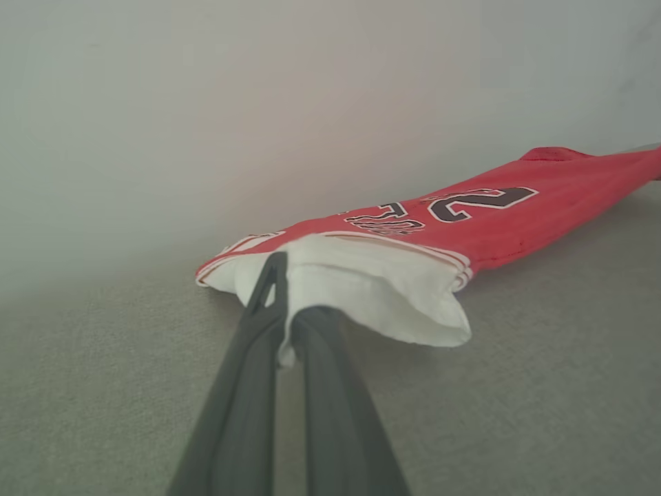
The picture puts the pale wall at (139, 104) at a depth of 35.7 centimetres.
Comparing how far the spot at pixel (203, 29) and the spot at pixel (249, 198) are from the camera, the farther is the spot at pixel (249, 198).
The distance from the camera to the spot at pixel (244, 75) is 37.9 centimetres.
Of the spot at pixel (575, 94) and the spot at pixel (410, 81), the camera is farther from the spot at pixel (575, 94).
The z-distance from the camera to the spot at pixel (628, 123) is 65.8 centimetres.
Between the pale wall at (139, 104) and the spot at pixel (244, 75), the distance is 12.4 centimetres.
